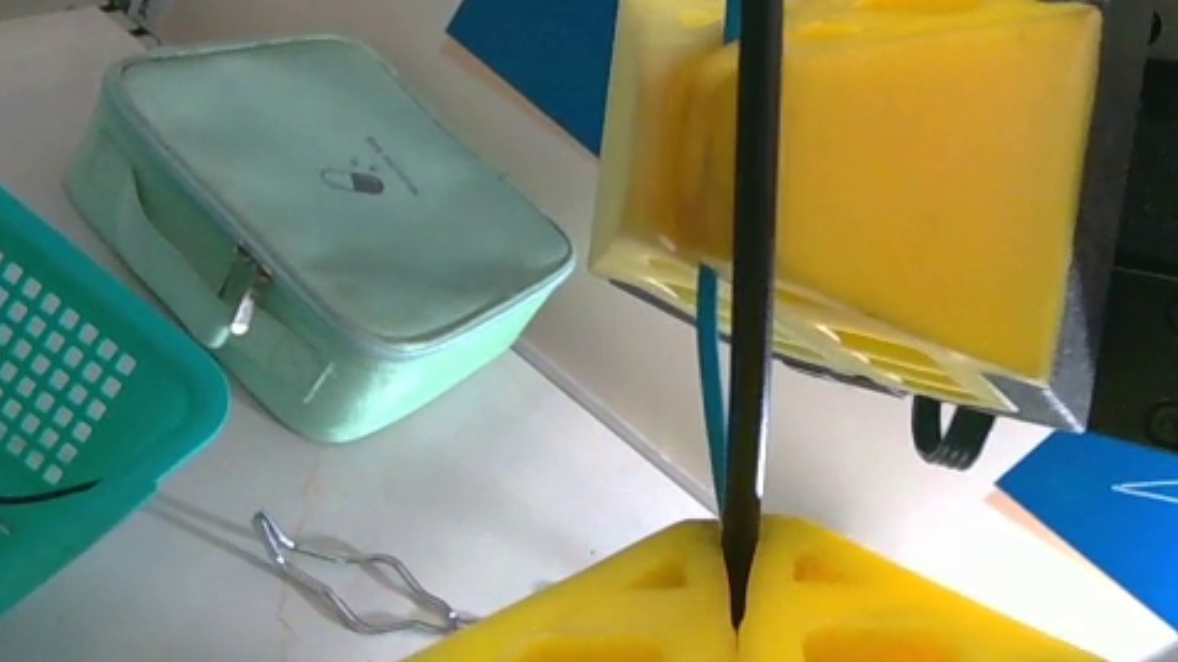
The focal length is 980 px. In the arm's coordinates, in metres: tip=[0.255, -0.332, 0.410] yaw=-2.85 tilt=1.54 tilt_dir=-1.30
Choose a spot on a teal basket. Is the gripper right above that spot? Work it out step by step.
Teal basket: pixel (67, 386)
Going straight down, the gripper lands at: (741, 575)
Offset right in the image ≈ -0.139 m
Offset up in the image ≈ 0.272 m
Image right, in the arm's axes = (cos(yaw), sin(yaw)) = (cos(-2.85), sin(-2.85)) = (-0.958, -0.287)
Image up, in the arm's axes = (-sin(yaw), cos(yaw)) = (0.287, -0.958)
Move = offset right × image right + offset up × image up = -0.139 × (-0.958, -0.287) + 0.272 × (0.287, -0.958) = (0.211, -0.221) m
Goal = tip + move = (0.255, -0.332) + (0.211, -0.221) = (0.466, -0.553) m
Length of the move = √(0.211² + (-0.221)²) = 0.306 m
Lined up (within 0.02 m)? 0.306 ≥ 0.02, so no
